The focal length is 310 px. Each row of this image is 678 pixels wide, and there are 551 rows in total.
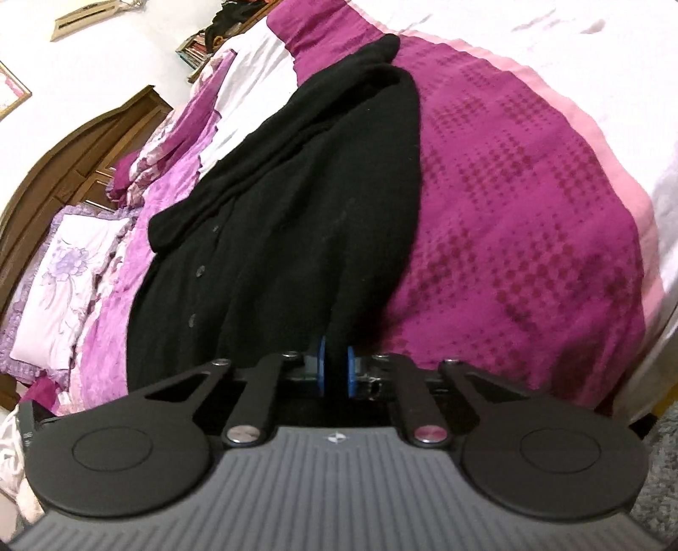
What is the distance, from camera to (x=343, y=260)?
6.90 inches

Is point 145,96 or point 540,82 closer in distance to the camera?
point 540,82

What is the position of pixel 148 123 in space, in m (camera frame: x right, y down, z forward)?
(-1.201, -0.899, 1.601)

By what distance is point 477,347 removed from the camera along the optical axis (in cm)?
11.8

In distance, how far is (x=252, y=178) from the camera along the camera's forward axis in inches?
13.19

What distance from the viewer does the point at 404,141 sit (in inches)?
7.69

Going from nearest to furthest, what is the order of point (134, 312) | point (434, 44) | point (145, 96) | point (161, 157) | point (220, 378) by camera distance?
1. point (220, 378)
2. point (434, 44)
3. point (134, 312)
4. point (161, 157)
5. point (145, 96)

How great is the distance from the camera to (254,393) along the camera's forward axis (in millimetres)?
71

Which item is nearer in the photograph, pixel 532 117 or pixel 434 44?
pixel 532 117

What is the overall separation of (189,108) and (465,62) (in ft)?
3.101

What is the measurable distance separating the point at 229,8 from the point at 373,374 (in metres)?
2.919

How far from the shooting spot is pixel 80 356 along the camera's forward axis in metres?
0.618

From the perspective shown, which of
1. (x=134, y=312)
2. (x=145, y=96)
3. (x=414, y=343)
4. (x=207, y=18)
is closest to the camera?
(x=414, y=343)

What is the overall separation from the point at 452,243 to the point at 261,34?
0.812 m

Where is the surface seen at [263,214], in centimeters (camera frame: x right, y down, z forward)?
(-6.4, -4.4, 26.6)

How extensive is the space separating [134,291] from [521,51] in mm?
654

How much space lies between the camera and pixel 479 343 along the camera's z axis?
118mm

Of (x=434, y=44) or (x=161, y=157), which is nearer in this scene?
(x=434, y=44)

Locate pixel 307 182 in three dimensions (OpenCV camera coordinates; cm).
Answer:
(-2.3, -6.2, 23.1)

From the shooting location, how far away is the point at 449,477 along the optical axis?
43 millimetres

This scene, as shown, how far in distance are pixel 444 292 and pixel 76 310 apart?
1163 millimetres

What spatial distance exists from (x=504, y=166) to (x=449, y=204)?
0.036m

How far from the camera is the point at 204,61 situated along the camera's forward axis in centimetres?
215.8
